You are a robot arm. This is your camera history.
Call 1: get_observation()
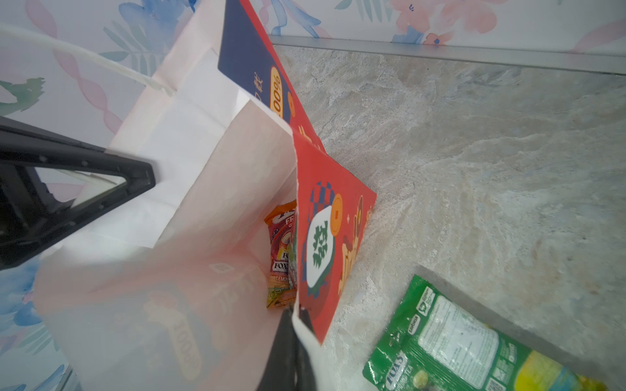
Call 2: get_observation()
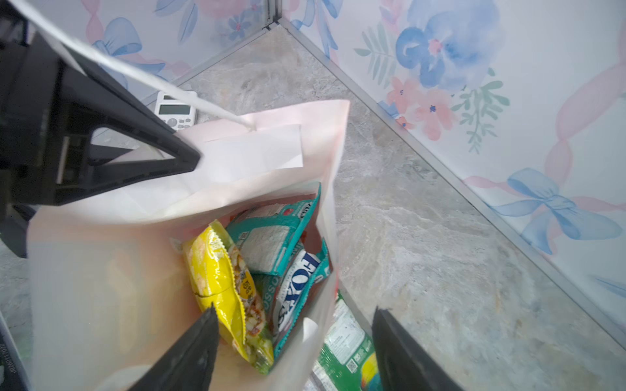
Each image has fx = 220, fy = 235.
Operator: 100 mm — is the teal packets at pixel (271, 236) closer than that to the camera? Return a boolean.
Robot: false
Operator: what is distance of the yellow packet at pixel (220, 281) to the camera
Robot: 180 mm
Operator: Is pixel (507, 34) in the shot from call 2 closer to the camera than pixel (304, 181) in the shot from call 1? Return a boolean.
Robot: false
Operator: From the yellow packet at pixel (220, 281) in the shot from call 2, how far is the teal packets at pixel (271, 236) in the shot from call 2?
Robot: 86 mm
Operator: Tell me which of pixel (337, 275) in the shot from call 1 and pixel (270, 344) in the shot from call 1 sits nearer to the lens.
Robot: pixel (337, 275) in the shot from call 1
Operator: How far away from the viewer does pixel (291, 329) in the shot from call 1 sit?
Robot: 77 mm
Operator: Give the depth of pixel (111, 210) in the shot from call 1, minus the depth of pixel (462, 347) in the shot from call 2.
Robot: -204 mm
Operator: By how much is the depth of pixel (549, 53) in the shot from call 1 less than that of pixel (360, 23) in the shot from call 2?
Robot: 137 mm
